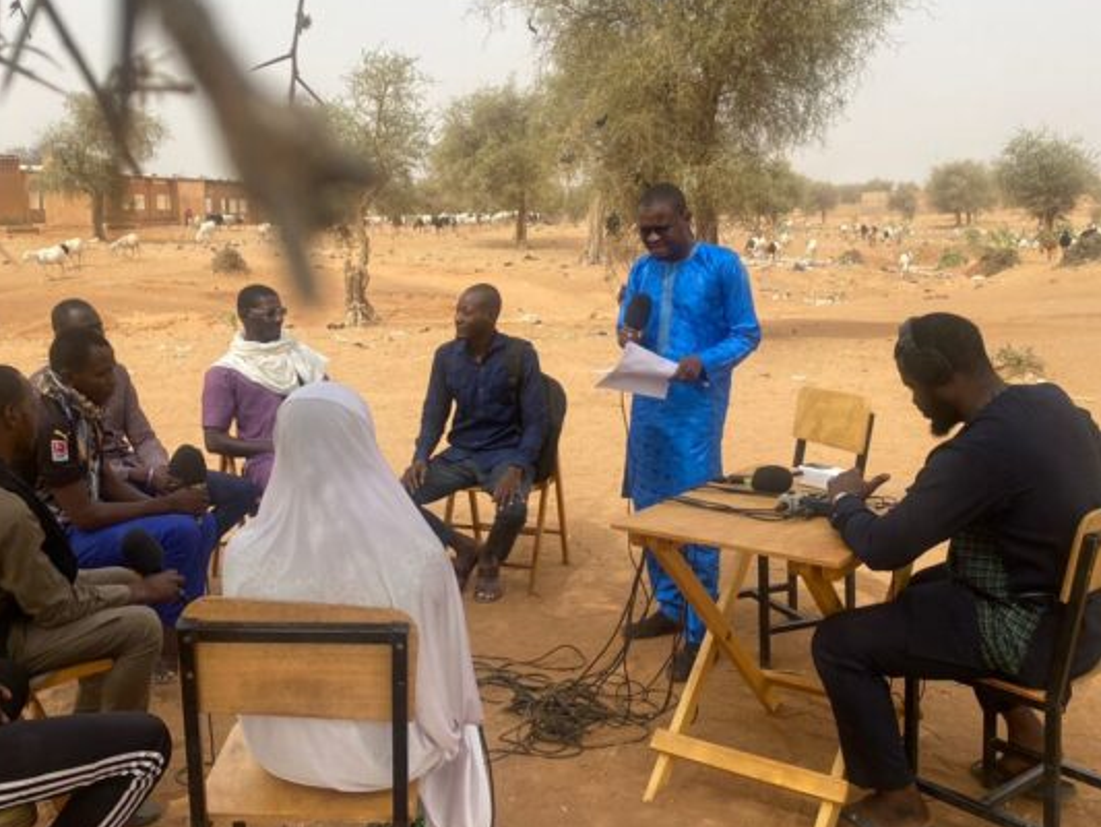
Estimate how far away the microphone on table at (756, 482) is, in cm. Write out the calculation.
Edge pixels: (719, 480), (794, 480)
Real size: about 26.6 cm
Size in pixels = 794 - 719 = 75 px
Focal length: about 1110 px
Distance = focal length * real size / size in pixels = 1110 * 26.6 / 75 = 393.7 cm
